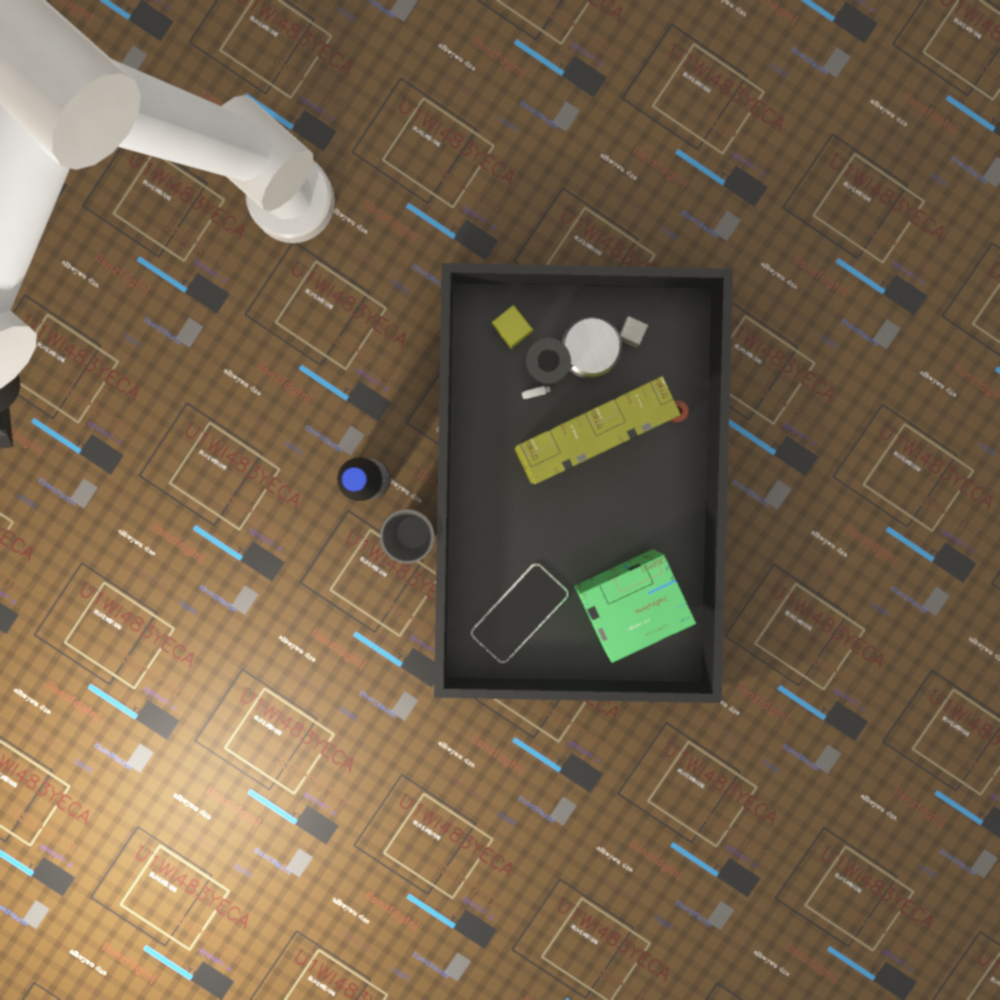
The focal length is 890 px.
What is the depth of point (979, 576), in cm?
131.4
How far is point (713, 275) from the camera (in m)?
1.23
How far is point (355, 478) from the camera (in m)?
1.16
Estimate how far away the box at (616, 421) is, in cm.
114.0
